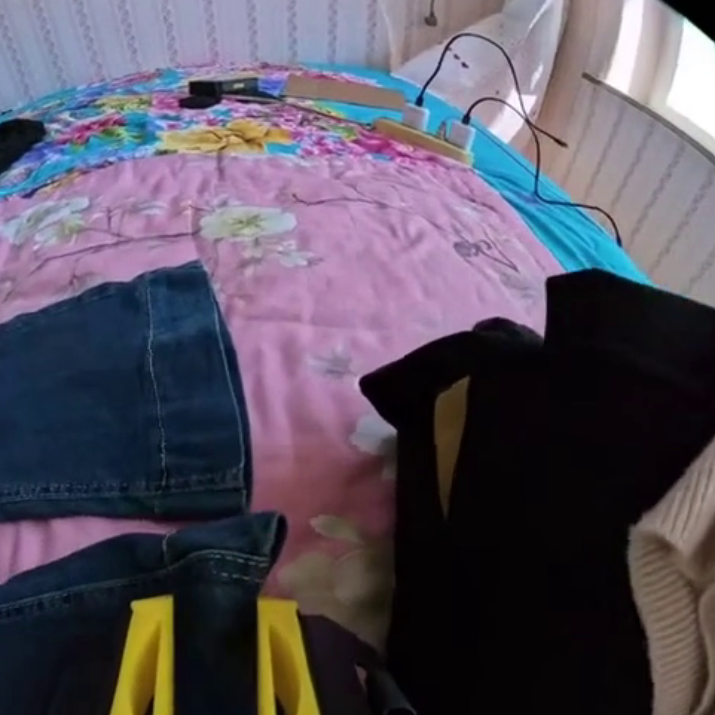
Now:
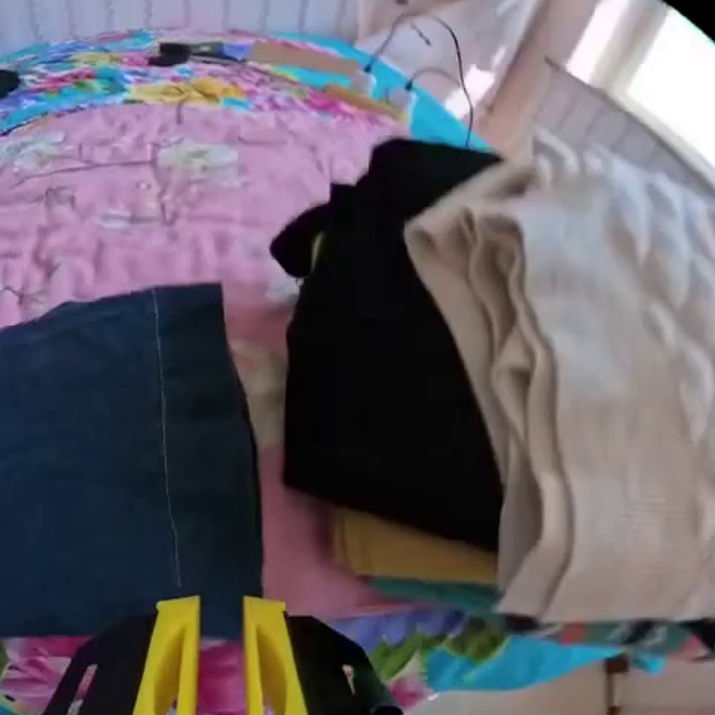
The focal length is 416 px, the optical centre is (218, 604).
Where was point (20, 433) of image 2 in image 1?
[53, 651]
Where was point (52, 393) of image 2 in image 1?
[88, 600]
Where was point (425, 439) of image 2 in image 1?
out of view
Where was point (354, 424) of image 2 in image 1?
out of view
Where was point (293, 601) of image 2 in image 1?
out of view
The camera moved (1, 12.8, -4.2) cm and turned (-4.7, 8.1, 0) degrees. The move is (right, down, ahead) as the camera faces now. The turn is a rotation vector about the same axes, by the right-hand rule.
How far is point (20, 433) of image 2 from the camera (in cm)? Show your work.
Match in image 1: (53, 651)
Lens distortion: too large to triangulate
Depth ≈ 25.9 cm
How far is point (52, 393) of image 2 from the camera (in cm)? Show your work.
Match in image 1: (88, 600)
Lens distortion: too large to triangulate
Depth ≈ 26.0 cm
